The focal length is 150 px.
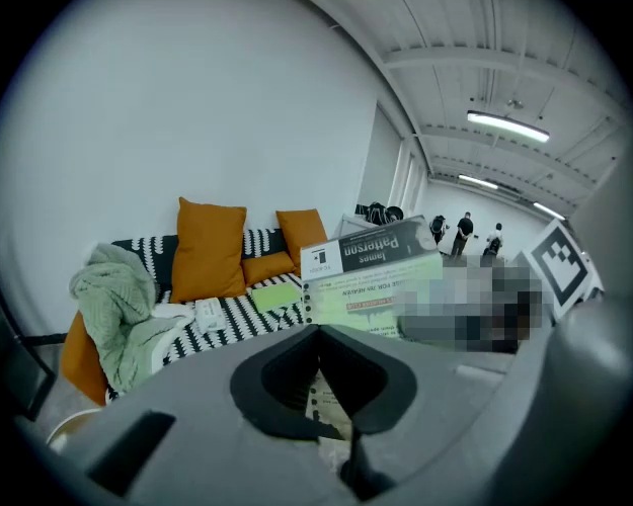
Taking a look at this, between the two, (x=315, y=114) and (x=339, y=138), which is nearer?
(x=315, y=114)

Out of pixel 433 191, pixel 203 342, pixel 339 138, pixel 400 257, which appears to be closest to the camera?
pixel 400 257

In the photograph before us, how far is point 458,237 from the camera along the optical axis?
3.655m

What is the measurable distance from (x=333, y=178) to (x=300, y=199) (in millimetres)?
459

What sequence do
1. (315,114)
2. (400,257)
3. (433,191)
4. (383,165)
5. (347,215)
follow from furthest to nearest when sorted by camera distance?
(433,191)
(383,165)
(347,215)
(315,114)
(400,257)

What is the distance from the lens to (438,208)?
4288mm

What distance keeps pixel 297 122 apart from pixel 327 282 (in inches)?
50.56

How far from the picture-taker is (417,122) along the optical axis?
206.8cm

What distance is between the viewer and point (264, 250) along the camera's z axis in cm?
106.2

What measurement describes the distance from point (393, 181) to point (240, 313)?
137.85 inches

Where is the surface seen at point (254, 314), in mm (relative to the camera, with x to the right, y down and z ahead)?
(-298, 297, 683)

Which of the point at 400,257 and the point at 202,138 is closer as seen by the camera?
the point at 400,257

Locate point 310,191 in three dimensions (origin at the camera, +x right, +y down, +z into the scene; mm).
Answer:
(-54, -539, 1284)

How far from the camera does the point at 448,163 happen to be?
3179 mm

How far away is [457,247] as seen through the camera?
12.241 ft

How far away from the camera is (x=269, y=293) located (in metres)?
0.813

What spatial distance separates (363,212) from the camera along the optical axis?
2.273 m

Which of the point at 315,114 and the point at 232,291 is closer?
the point at 232,291

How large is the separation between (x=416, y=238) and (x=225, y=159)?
3.401 ft

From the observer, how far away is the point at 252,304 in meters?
0.744

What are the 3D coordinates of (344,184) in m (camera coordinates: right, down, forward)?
(0.309, -0.747, 1.566)

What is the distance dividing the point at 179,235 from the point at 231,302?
43.4 centimetres

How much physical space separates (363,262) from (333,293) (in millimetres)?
48
